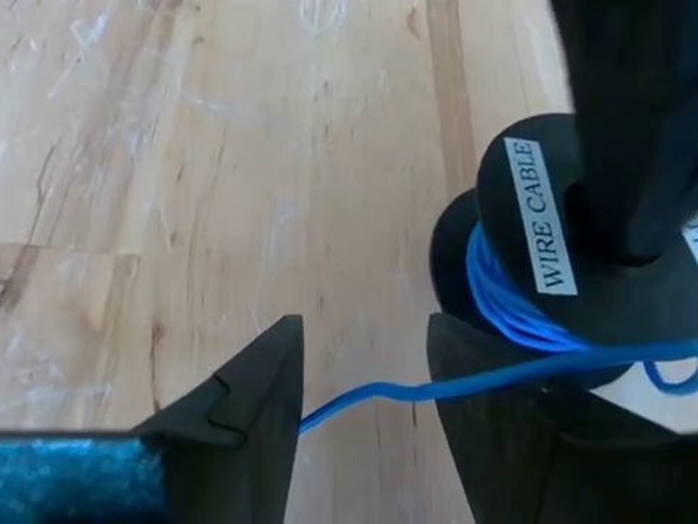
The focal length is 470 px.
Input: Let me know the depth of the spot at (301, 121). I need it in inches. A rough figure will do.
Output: 6 inches
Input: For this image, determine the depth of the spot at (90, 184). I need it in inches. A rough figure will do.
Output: 5 inches
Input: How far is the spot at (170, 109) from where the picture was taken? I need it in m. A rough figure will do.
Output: 0.14 meters
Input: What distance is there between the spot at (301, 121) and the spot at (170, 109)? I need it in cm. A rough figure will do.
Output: 4 centimeters
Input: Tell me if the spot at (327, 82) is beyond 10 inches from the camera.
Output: no
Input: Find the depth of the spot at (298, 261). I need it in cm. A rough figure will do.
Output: 13 centimeters
